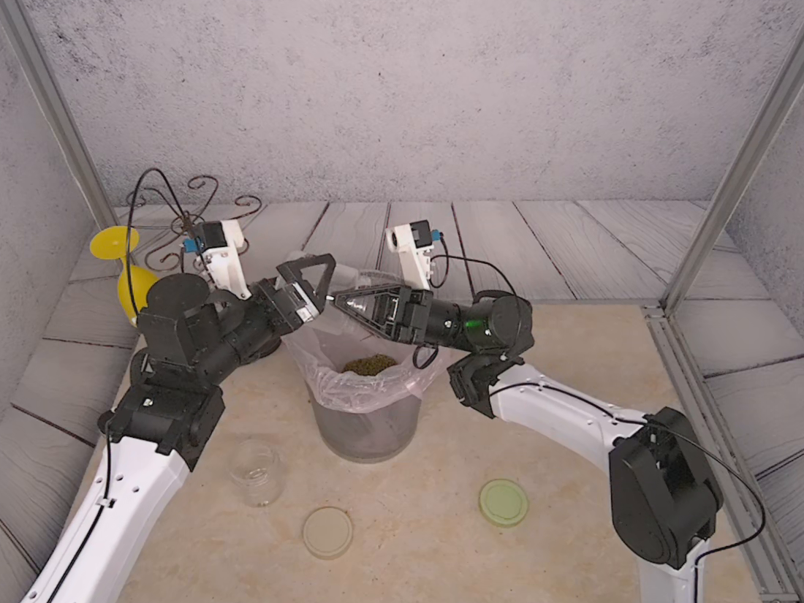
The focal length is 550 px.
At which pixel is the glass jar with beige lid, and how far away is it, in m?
(259, 479), 0.867 m
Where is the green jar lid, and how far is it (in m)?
(501, 501), 0.926 m
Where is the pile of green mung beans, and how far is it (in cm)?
(378, 362), 102.8 cm
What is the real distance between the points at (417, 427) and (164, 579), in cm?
48.6
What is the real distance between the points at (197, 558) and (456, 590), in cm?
40.8
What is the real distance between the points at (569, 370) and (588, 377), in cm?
4.4
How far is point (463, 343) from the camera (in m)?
0.678
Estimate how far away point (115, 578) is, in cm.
43.5
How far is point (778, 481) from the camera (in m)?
0.952
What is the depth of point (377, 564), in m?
0.869
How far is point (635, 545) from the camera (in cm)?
54.8
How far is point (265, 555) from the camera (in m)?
0.879
